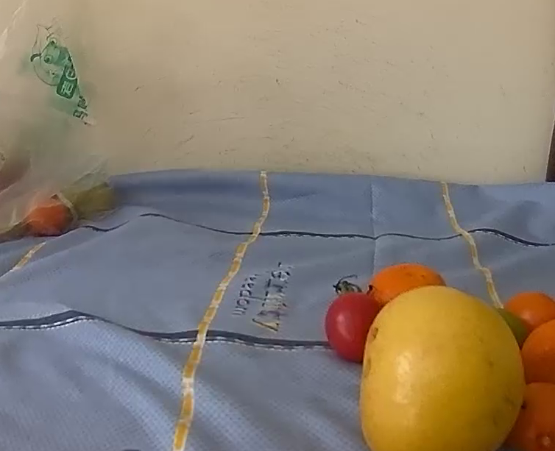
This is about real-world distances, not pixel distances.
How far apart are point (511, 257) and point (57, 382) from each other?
0.950 ft

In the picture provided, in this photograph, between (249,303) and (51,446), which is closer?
(51,446)

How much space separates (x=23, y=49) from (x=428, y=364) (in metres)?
0.424

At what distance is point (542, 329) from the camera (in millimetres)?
202

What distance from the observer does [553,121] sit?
1.479 feet

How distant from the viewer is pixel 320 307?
0.283 meters

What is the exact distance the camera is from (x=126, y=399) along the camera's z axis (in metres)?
0.211

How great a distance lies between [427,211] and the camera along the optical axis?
0.441 meters

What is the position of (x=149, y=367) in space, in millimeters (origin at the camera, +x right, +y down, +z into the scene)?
(-56, 60, 228)

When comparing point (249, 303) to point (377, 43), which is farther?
point (377, 43)

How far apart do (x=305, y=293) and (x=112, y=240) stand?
0.151m

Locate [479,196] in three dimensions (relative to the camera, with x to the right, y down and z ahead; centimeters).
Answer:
(17.2, -2.9, 45.3)

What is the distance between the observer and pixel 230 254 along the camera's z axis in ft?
1.146

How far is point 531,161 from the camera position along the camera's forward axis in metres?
0.467

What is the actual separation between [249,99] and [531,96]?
0.815 ft

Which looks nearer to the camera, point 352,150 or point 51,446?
point 51,446

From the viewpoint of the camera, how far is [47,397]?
0.212 meters

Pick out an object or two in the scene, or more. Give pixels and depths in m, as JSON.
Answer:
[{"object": "blue cloth", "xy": [23, 381], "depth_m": 0.223}]
